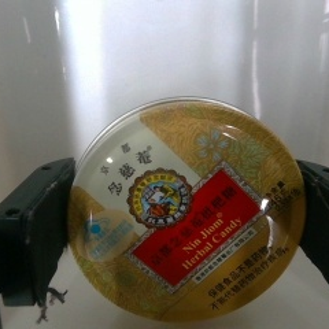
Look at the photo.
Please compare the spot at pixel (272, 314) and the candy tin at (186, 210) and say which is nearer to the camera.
the candy tin at (186, 210)
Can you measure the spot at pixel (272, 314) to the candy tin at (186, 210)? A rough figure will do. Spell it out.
six inches
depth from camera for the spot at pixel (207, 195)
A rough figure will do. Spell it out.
three inches
